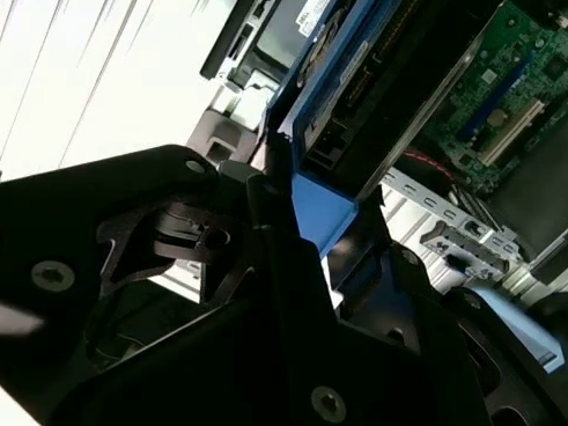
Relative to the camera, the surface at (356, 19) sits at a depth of 13 cm.
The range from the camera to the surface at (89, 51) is 48 cm.
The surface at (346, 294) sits 13 cm from the camera.
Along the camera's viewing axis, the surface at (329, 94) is 14 cm out.
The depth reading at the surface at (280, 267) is 8 cm.
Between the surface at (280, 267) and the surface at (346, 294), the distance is 5 cm.
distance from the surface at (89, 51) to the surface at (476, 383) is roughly 51 cm
